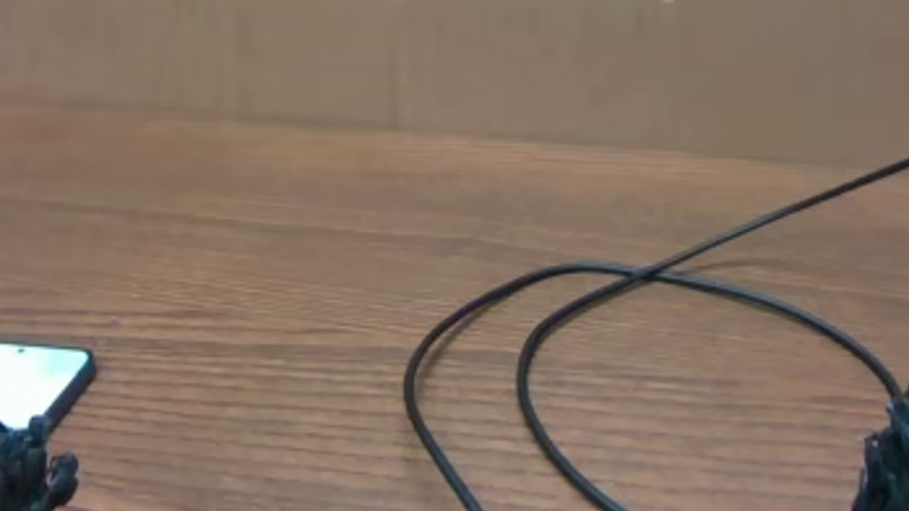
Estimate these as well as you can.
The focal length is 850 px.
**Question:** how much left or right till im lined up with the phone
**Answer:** left 7.9 inches

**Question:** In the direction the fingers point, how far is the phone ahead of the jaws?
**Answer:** about 9.0 inches

